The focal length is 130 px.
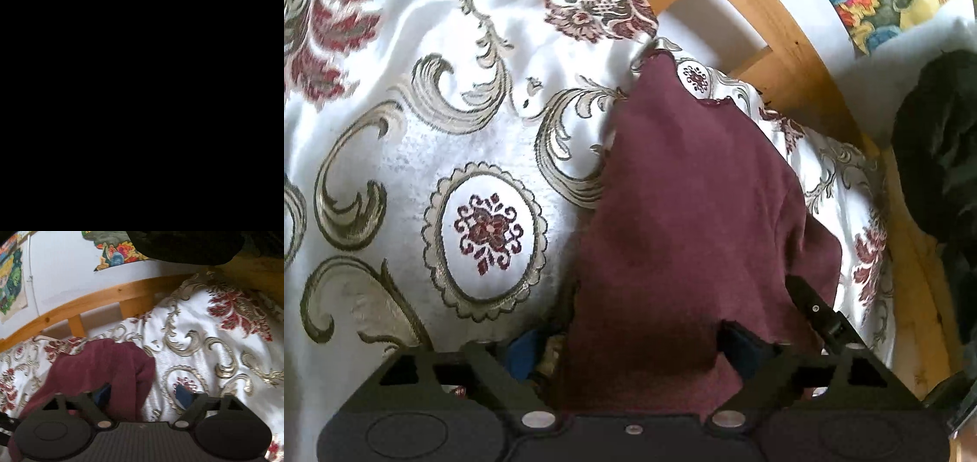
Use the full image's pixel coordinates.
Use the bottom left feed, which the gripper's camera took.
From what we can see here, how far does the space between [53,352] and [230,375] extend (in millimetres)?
481

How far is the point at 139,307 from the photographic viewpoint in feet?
1.35

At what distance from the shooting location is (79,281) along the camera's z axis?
403mm

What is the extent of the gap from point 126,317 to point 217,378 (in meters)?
0.34

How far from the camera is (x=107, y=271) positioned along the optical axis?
40.5 cm

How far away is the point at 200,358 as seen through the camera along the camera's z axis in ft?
0.63

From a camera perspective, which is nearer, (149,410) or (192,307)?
(149,410)

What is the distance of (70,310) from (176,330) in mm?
357

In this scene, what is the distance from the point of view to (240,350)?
0.16 metres

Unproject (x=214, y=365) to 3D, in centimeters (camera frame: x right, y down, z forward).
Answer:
(10.3, 1.6, 17.1)

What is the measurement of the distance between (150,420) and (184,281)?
34.8 centimetres

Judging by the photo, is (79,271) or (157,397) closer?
(157,397)

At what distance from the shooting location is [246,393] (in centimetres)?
11.5

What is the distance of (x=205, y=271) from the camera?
0.28m

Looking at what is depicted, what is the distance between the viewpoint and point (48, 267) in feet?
1.14

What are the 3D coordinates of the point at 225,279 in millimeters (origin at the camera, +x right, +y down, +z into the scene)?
(209, -192, 249)

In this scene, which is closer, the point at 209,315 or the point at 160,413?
the point at 160,413
